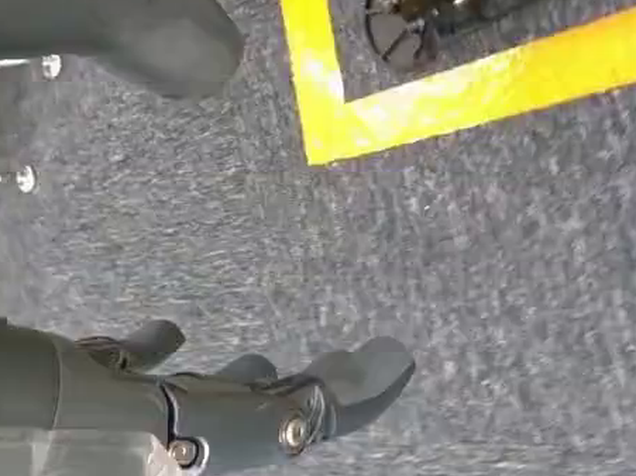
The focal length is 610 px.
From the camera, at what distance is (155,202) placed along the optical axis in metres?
0.834

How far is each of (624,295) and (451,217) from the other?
0.160 meters

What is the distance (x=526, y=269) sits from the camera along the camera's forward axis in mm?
583

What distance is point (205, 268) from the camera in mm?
795

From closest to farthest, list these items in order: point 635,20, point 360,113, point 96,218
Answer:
point 635,20, point 360,113, point 96,218

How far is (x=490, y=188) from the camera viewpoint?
1.955ft

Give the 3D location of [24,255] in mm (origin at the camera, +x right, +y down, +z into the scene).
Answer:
(-510, 31, 1008)

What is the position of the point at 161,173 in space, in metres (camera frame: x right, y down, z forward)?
(-0.217, -0.089, 0.824)

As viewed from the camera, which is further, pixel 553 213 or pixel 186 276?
pixel 186 276

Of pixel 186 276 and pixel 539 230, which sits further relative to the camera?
pixel 186 276

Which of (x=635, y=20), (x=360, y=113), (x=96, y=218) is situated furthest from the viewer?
(x=96, y=218)

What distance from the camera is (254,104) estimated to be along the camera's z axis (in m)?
0.735

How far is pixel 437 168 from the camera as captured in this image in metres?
0.623

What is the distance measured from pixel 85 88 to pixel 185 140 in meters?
0.222

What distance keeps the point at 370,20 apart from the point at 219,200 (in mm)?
288

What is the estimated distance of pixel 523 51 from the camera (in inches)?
22.53

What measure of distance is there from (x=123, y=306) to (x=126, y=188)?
176mm

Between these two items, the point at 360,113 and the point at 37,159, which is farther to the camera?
the point at 37,159

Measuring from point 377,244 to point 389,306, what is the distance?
67 mm

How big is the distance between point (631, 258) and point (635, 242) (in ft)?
0.044

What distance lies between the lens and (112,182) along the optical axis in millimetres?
875

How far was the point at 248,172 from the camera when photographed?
0.748 meters

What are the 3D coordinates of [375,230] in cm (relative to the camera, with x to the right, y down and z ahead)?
(5.9, -0.9, 66.3)
